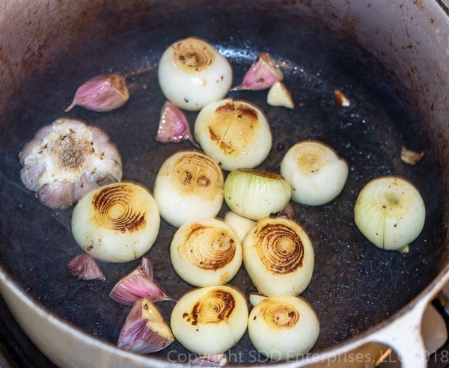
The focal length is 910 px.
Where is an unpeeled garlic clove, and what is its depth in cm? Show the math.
Position in the image: (102, 93)
Edges: (64, 110), (127, 87)
Apparent span = sqrt((127 - 64)^2 + (110 - 87)^2) = 67 px
True span: about 3.5 cm
Depth = focal length * true span / apparent span = 910 * 3.5 / 67 = 47.5 cm
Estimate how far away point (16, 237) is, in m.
0.44
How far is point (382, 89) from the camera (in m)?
0.49
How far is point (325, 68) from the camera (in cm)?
50.0
